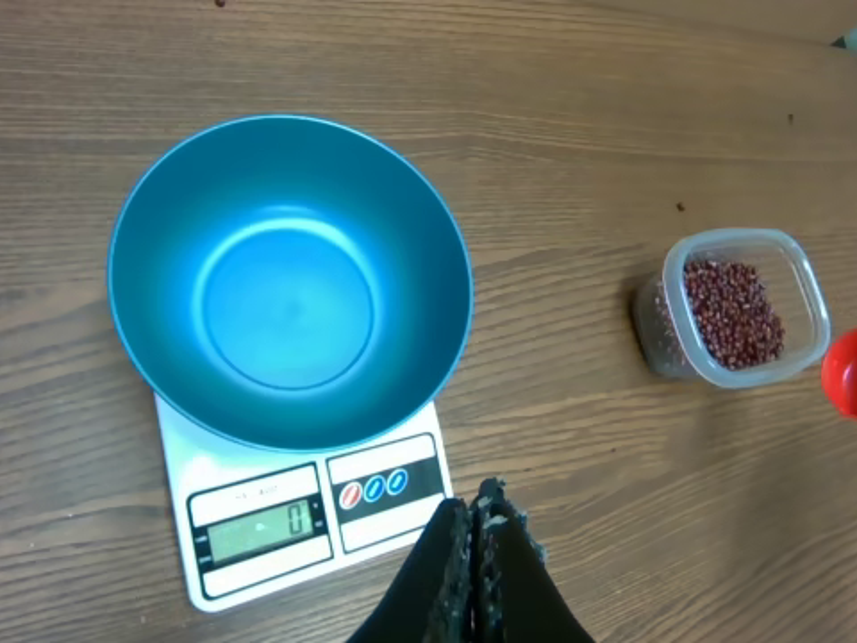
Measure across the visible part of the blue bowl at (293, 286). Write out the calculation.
Actual size ≈ 16.6 cm
Edges: (109, 283), (472, 283)
Apparent size = 472 - 109 = 363 px
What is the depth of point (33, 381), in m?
0.30
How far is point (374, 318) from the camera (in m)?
0.35
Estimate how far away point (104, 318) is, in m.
0.32
